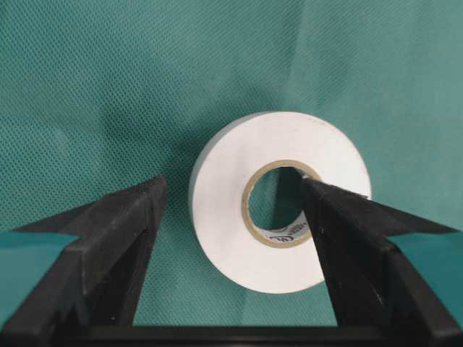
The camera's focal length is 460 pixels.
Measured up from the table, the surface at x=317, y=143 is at 18 mm.
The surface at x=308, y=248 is 20 mm above the table.
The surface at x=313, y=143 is 18 mm above the table.
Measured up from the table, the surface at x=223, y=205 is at 20 mm.
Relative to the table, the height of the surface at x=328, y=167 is 18 mm.
